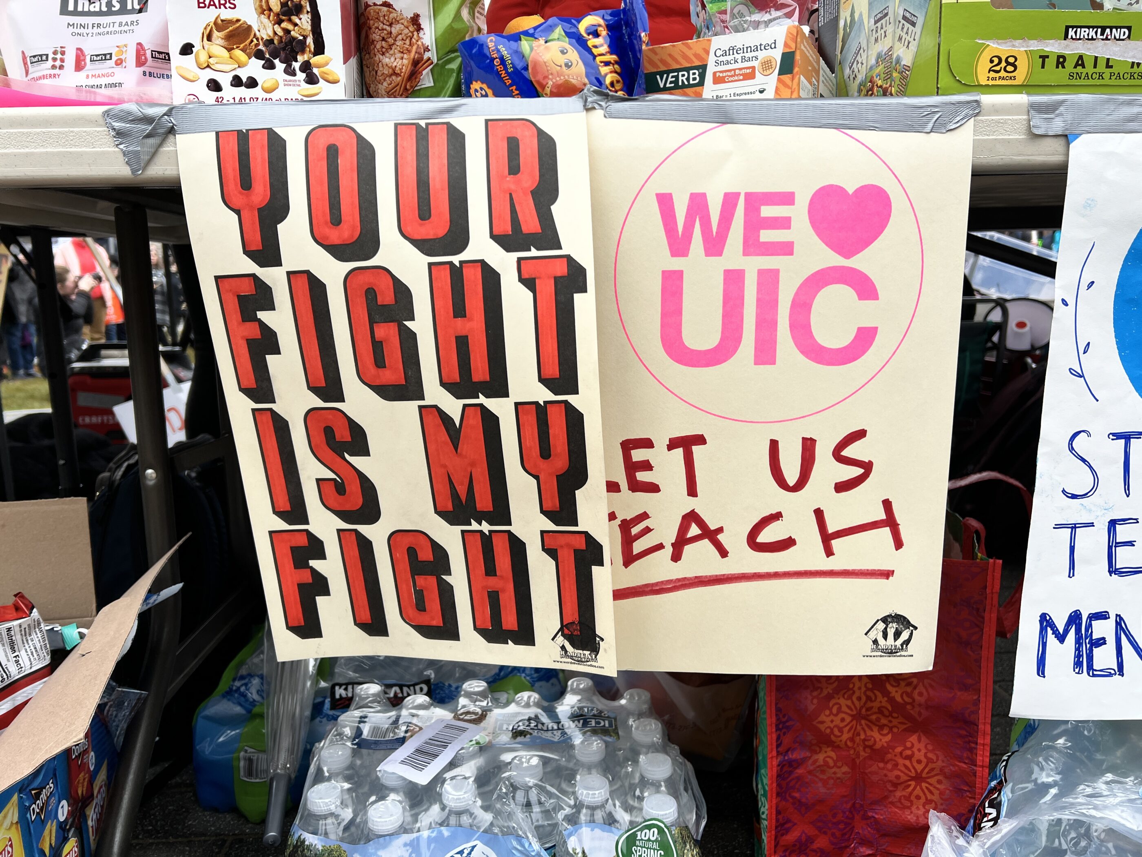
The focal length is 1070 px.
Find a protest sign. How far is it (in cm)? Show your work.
Pixel: (411, 376)
Opposite edges: (343, 106), (475, 659)
Span in pixels = sqrt((475 - 343)^2 + (659 - 106)^2) = 569 px
True span: about 42.1 cm
Distance from the camera = focal length * true span / span in pixels = 1070 * 42.1 / 569 = 79.2 cm
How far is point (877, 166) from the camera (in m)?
0.774
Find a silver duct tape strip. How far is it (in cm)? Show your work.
Pixel: (284, 114)
Opposite edges: (106, 125), (583, 101)
Span in pixels = sqrt((583 - 106)^2 + (125 - 101)^2) = 478 px
True span: about 34.8 cm
Distance from the camera = focal length * true span / span in pixels = 1070 * 34.8 / 478 = 77.9 cm
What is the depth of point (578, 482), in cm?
79.5
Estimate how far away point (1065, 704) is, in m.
0.850
